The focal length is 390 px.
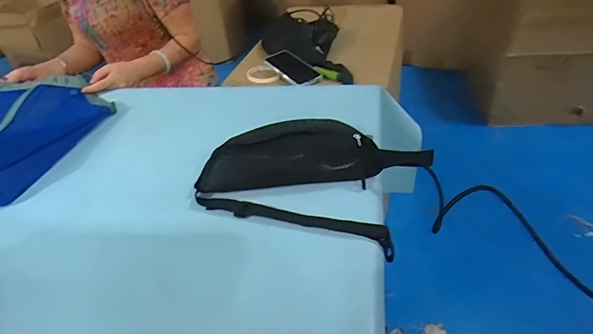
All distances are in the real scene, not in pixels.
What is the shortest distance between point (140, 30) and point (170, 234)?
73.7 cm

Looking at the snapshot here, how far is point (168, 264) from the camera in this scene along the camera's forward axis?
0.510m

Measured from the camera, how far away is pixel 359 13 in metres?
1.157

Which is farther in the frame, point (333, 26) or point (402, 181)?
point (333, 26)

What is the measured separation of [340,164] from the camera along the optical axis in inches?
22.62

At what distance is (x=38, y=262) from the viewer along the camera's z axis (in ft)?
1.726

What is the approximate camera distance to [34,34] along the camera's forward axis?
219.6 cm

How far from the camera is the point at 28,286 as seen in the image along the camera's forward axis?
19.64 inches

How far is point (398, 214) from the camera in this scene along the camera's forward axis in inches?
48.21

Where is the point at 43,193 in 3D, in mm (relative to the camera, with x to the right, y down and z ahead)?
(-411, 44, 630)

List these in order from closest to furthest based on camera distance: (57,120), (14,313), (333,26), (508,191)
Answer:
(14,313) → (57,120) → (333,26) → (508,191)

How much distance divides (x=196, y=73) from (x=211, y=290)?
2.782 feet

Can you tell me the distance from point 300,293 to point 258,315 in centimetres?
5.5

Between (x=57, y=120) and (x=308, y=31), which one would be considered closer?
(x=57, y=120)

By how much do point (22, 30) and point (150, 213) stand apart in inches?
88.81

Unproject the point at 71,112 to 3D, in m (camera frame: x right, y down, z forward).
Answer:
(-0.483, -0.117, 0.830)

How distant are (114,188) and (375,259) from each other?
1.411ft

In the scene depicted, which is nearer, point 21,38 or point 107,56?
point 107,56

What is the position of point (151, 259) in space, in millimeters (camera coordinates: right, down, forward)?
(-195, 124, 519)

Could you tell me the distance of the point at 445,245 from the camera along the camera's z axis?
1150 millimetres

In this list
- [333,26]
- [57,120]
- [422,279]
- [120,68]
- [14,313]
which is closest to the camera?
[14,313]

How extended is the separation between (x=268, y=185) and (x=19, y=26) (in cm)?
235.5

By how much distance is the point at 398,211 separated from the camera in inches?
47.95
